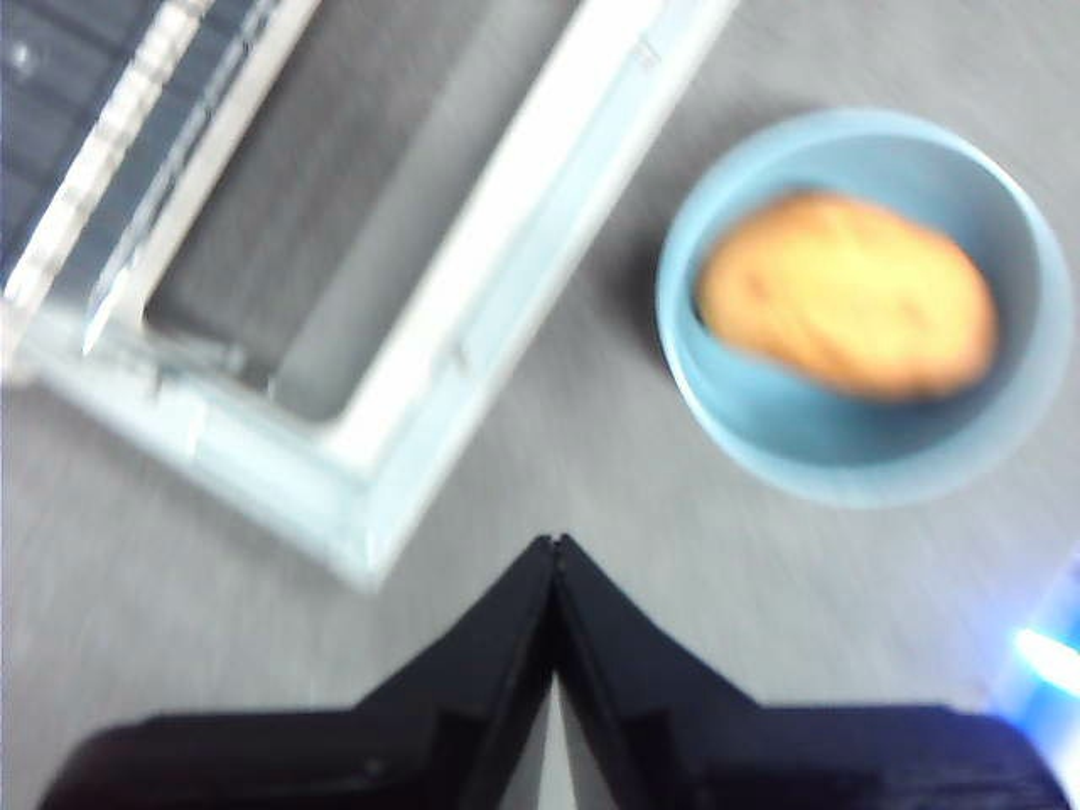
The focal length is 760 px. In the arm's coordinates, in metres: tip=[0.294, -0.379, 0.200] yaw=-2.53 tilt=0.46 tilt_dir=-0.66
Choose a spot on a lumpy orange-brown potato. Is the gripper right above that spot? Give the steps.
Lumpy orange-brown potato: at (831, 286)
Where the gripper would land: (626, 516)
Error right in the image ~ 0.071 m
Error up in the image ~ 0.077 m
Image right, in the arm's axes = (cos(yaw), sin(yaw)) = (cos(-2.53), sin(-2.53)) = (-0.819, -0.574)
Image up, in the arm's axes = (-sin(yaw), cos(yaw)) = (0.574, -0.819)
Move = error right * image right + error up * image up = 0.071 * (-0.819, -0.574) + 0.077 * (0.574, -0.819) = (-0.014, -0.104) m
New position = tip + move = (0.294, -0.379) + (-0.014, -0.104) = (0.280, -0.483) m
Distance to move = sqrt((-0.014)**2 + (-0.104)**2) = 0.105 m
Lined up (within 0.02 m)? 0.105 >= 0.02, so no
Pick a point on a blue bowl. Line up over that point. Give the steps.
Blue bowl: at (827, 446)
Where the gripper would land: (626, 516)
Error right in the image ~ 0.072 m
Error up in the image ~ 0.026 m
Image right, in the arm's axes = (cos(yaw), sin(yaw)) = (cos(-2.53), sin(-2.53)) = (-0.819, -0.574)
Image up, in the arm's axes = (-sin(yaw), cos(yaw)) = (0.574, -0.819)
Move = error right * image right + error up * image up = 0.072 * (-0.819, -0.574) + 0.026 * (0.574, -0.819) = (-0.044, -0.063) m
New position = tip + move = (0.294, -0.379) + (-0.044, -0.063) = (0.250, -0.442) m
Distance to move = sqrt((-0.044)**2 + (-0.063)**2) = 0.077 m
Lined up before moving (within 0.02 m)? 0.077 >= 0.02, so no
